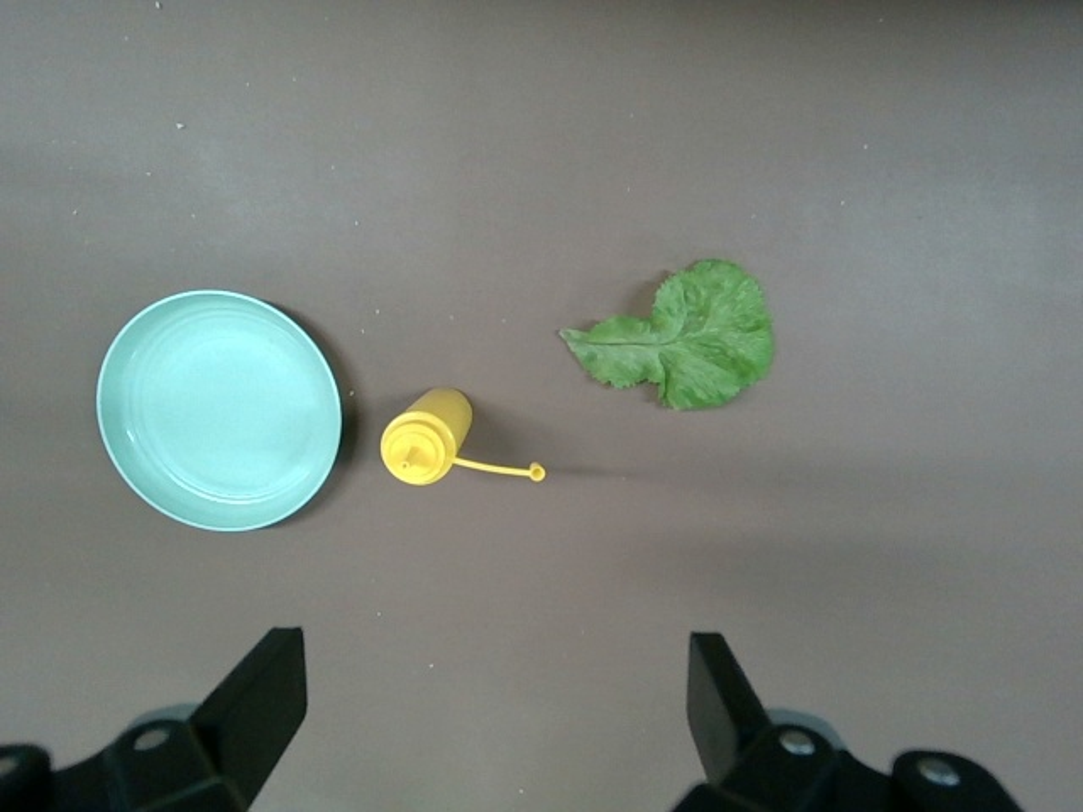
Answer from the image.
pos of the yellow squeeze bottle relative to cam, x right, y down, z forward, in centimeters -7.4, 1.9, 40.1
